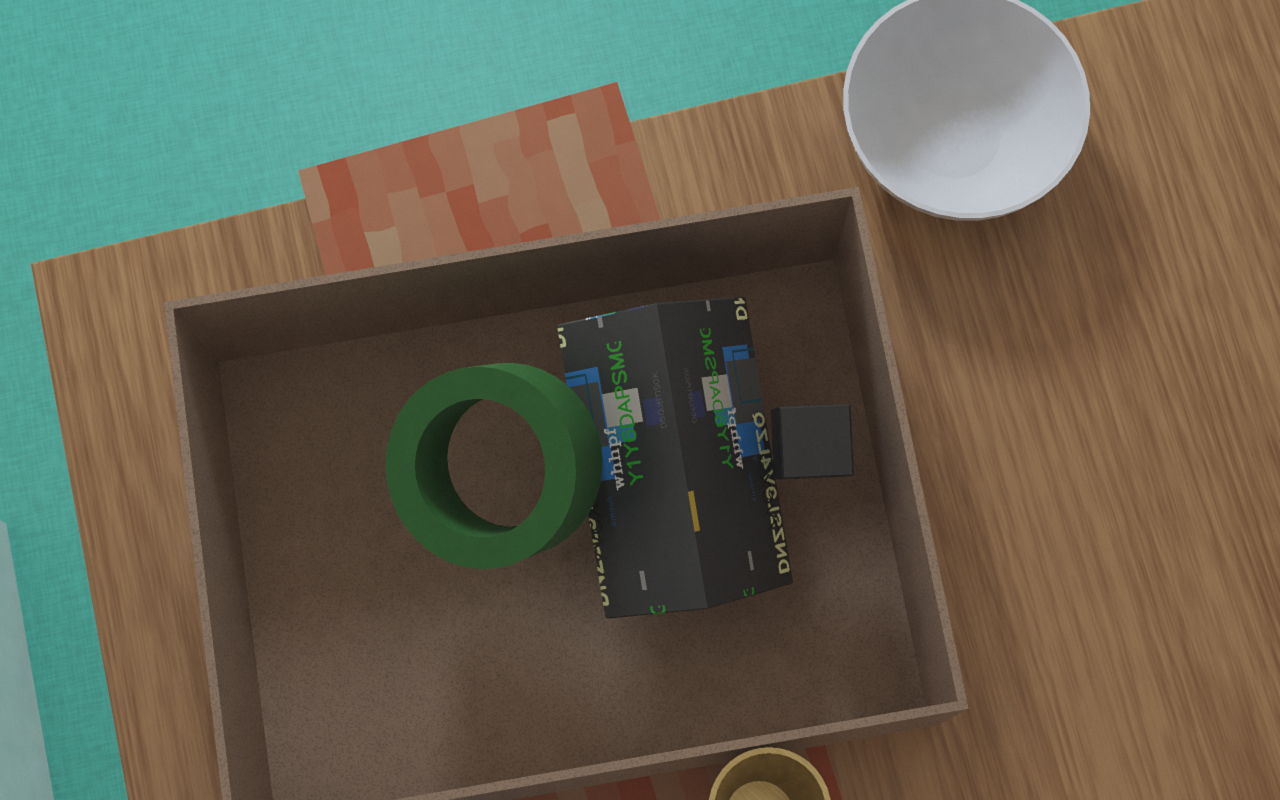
Is the spot at pixel (x=777, y=19) nearer the camera than the box @ (x=678, y=457), or is it the reverse? -> the box @ (x=678, y=457)
Depth estimate for the bowl @ (x=966, y=106), please. Give it in m. -> The bowl @ (x=966, y=106) sits about 1.24 m away.
Which object lies further away from the lens, the cube @ (x=812, y=441) or the spot at pixel (x=182, y=113)? -> The spot at pixel (x=182, y=113) is the more distant one.
